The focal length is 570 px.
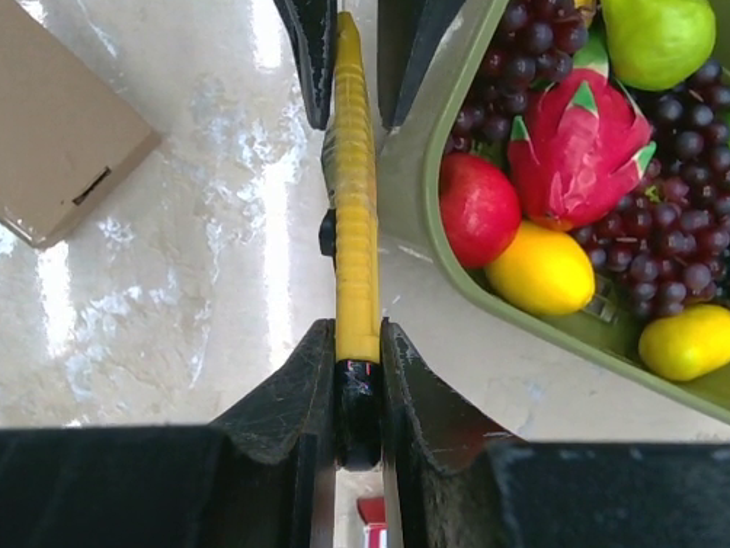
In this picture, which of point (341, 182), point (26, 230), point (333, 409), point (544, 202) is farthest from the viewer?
point (544, 202)

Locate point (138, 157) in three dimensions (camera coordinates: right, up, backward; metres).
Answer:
(-0.152, 0.078, -0.381)

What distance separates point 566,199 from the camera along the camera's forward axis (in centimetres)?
38.3

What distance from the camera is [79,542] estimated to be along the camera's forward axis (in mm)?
30

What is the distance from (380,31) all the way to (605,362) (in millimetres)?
243

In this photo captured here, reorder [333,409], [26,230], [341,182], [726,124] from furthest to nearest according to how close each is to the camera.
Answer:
[726,124]
[26,230]
[341,182]
[333,409]

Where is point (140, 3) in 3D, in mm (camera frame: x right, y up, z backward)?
(-157, 189, -393)

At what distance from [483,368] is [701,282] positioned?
184 millimetres

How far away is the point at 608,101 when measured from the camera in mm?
388

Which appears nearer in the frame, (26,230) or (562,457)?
(562,457)

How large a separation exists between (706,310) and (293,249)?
0.336 meters

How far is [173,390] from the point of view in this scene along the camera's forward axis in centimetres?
43.3

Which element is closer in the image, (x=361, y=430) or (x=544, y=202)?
(x=361, y=430)

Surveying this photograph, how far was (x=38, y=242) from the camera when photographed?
1.116ft

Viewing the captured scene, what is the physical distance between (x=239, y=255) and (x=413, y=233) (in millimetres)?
155

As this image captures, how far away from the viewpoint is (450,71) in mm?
324

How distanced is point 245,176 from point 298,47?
0.286 m

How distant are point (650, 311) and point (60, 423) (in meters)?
0.462

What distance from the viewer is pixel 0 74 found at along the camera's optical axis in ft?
1.059

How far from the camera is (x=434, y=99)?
1.091ft

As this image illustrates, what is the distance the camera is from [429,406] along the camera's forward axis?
0.094 meters

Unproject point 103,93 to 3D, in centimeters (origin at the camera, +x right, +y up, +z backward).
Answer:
(-15.7, 10.8, -33.9)

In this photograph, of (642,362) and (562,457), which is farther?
(642,362)
